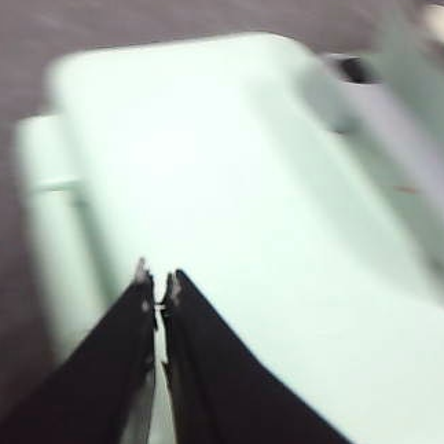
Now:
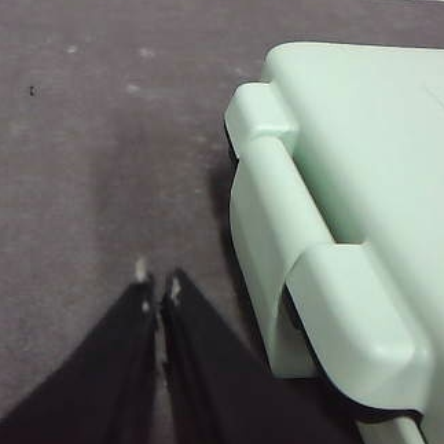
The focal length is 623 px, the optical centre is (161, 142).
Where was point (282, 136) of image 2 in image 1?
[66, 187]
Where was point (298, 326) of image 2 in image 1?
hidden
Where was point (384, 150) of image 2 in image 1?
[148, 207]
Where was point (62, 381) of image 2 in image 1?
on the gripper
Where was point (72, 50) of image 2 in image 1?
out of view
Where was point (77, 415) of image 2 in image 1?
on the gripper
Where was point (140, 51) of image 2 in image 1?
out of view
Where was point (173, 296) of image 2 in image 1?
on the gripper
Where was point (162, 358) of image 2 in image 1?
on the gripper
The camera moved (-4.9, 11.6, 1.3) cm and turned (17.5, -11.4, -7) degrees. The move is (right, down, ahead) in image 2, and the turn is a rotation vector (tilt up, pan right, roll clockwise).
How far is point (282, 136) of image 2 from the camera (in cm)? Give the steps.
In image 1: (66, 187)
Lens distortion: small
With the camera's turn undone = (66, 187) rotated by (-17.5, 11.4, 7) degrees = (172, 382)
Shift in y = 382 - 136 = 246 px
Pixels from centre = 382 - 142 = 240 px
Depth = (focal length * move down - pixels from centre * move ahead) / shift = (623 * 11.6 - 240 * 1.3) / 246 = (7226.8 - 312) / 246 = 6914.8 / 246 = 28.1 cm
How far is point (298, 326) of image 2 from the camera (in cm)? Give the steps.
In image 1: hidden, so can't triangulate
Estimated depth ~ 21.2 cm
